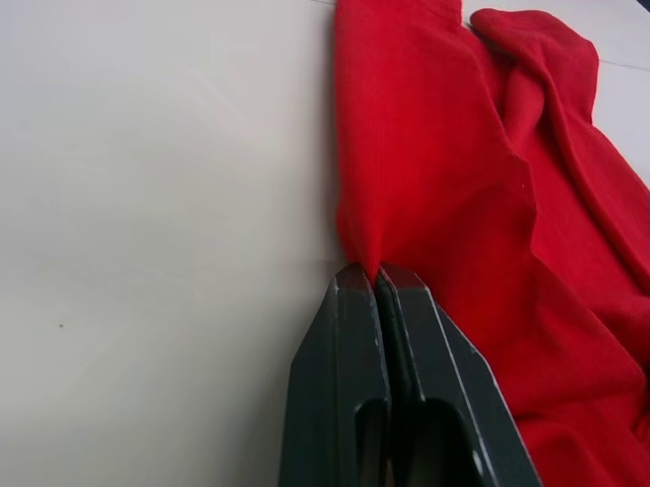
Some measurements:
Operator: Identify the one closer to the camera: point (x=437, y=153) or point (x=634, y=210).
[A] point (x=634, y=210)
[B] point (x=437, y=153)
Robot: [B] point (x=437, y=153)
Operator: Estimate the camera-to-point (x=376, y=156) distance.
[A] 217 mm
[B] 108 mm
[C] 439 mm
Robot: [B] 108 mm
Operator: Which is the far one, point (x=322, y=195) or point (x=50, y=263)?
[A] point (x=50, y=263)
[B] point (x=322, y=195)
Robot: [B] point (x=322, y=195)
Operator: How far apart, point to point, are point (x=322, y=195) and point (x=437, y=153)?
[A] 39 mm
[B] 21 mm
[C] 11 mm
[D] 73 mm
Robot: [A] 39 mm
